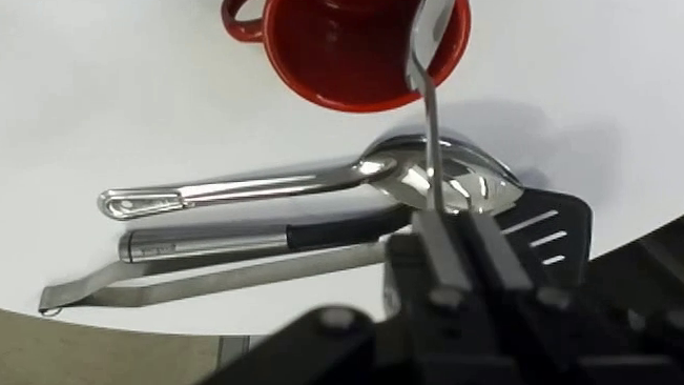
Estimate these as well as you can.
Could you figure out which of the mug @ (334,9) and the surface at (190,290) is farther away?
The surface at (190,290).
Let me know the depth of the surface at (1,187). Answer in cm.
The depth is 52 cm.
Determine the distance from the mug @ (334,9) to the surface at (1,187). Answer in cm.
Somewhere around 27 cm.
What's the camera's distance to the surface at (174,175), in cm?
51 cm or so.
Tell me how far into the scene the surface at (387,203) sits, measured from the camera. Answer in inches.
The camera is 21 in from the surface at (387,203).
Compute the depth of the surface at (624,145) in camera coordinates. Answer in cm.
About 49 cm.
